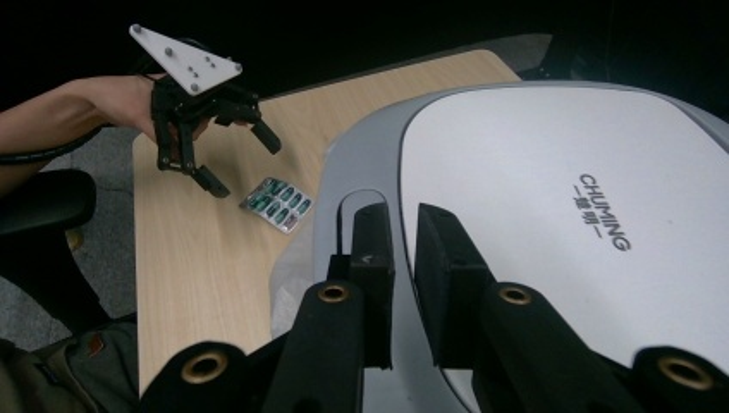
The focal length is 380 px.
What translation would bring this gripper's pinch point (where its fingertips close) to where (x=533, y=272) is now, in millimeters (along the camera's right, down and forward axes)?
(46, 15, 9)

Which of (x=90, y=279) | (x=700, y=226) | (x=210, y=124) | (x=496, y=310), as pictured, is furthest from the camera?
(x=90, y=279)

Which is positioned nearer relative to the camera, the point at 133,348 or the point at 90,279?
the point at 133,348

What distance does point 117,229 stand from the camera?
4.011 feet

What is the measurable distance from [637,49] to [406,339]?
171.1cm

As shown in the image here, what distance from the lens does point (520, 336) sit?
0.059 meters

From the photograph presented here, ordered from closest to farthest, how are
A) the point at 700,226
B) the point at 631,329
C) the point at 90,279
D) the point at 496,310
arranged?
the point at 496,310 < the point at 631,329 < the point at 700,226 < the point at 90,279

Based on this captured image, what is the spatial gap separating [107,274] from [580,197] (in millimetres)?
1327

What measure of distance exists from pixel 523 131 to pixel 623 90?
69mm

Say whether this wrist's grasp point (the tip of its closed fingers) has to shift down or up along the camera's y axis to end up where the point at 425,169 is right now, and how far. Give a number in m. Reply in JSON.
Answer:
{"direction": "up", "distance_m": 0.023}

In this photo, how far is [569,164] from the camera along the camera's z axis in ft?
0.544

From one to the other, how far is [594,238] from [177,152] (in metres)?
0.373

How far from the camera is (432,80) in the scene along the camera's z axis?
61.7cm

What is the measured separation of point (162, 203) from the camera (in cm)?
47.3

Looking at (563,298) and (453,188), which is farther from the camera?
(453,188)

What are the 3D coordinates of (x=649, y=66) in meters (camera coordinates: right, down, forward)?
(1.051, -0.516, 1.367)

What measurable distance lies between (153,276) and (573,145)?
423mm

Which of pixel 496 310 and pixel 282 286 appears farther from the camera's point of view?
pixel 282 286

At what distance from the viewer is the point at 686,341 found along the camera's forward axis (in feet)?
0.319

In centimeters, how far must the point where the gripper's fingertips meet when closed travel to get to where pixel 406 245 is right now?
2.5

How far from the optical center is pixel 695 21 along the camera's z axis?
1194 millimetres

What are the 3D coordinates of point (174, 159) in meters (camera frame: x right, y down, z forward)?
(-0.190, -0.047, 0.373)

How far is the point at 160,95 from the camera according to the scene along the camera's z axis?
37.0 centimetres

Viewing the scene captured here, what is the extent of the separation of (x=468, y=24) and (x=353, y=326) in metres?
1.451

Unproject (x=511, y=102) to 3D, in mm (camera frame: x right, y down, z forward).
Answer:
(77, -54, 194)

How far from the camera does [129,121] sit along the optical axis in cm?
39.2

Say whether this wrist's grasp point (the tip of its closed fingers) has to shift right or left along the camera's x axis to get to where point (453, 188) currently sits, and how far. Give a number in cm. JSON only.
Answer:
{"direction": "right", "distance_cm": 3.0}
